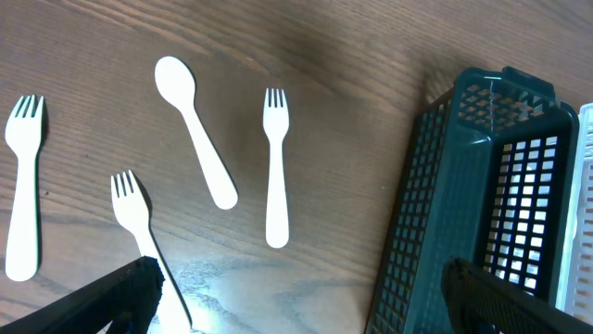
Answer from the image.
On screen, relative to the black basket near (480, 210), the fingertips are lower.
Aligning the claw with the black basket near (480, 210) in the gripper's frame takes 20.5 centimeters to the right and 11.9 centimeters down.
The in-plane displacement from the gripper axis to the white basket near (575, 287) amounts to 31.3 centimeters to the right and 19.8 centimeters down.
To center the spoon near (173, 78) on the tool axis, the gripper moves 12.3 centimeters to the left and 2.2 centimeters up.
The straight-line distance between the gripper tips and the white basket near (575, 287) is 40.9 centimeters.
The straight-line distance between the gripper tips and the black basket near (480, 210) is 31.7 centimeters.
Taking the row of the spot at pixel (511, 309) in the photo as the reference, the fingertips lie above it.
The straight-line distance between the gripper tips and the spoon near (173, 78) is 26.2 centimeters.
